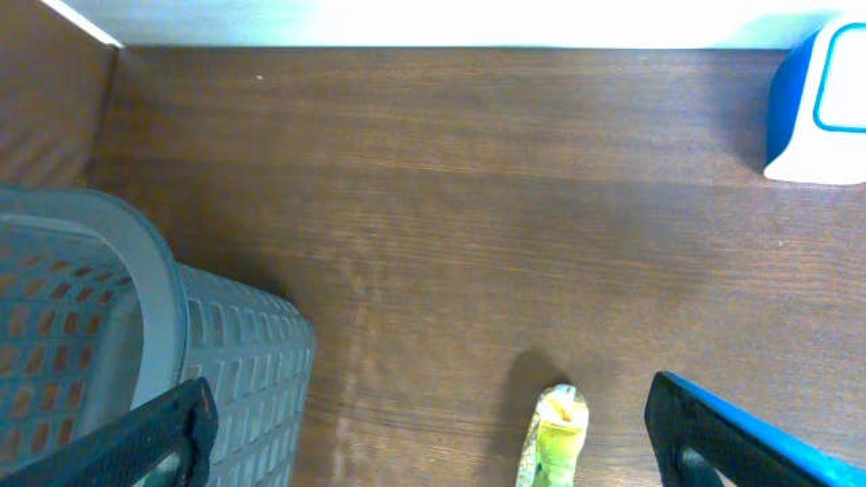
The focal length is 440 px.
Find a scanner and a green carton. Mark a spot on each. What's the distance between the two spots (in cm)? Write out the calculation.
Scanner: at (819, 110), depth: about 37.1 cm
Green carton: at (555, 436), depth: about 38.4 cm
Gap across the image: about 36.0 cm
Depth gap = 38.4 - 37.1 = 1.3 cm
Distance = sqrt(gap across the image^2 + depth gap^2) = sqrt(36.0^2 + 1.3^2) = 36.0 cm
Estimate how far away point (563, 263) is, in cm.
44.8
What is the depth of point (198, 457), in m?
0.091
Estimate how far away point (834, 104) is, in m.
0.369
